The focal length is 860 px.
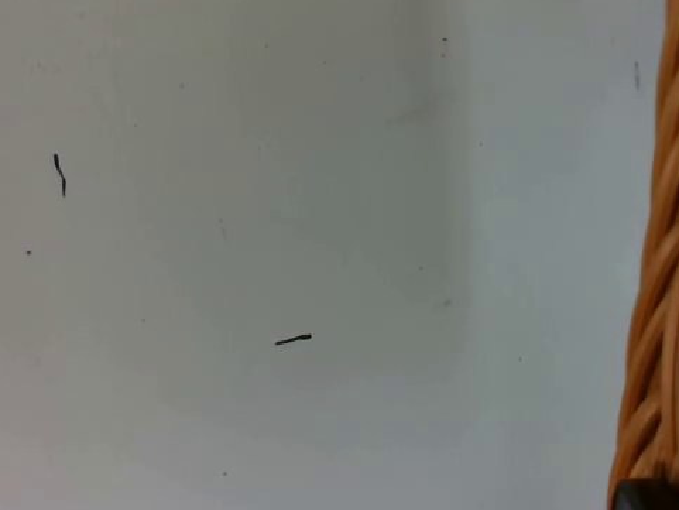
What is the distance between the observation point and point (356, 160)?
328 millimetres

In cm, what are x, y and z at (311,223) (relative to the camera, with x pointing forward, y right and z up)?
(32.4, -1.1, 1.2)

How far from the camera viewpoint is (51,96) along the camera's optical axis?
285 mm

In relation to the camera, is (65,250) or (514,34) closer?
(65,250)

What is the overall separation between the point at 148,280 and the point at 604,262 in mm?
199

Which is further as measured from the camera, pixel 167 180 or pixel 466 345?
pixel 466 345

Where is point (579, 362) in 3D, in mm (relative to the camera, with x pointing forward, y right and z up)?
(384, 108, -48)

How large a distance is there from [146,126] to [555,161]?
0.169 metres

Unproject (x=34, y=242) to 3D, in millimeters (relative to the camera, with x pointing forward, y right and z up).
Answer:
(289, -100, 4)

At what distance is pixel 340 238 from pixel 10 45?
0.129 m

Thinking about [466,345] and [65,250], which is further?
[466,345]

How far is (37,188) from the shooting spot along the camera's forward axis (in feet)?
0.942

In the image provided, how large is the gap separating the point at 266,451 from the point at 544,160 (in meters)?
0.164

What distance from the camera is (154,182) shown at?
299mm

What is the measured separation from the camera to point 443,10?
33.4 cm

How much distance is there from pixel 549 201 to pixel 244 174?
134mm

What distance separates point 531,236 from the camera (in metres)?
0.364

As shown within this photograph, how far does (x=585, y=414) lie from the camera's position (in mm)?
390

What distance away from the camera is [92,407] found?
304 millimetres

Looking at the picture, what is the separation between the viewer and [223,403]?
32.3 cm

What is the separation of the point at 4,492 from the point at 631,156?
283mm
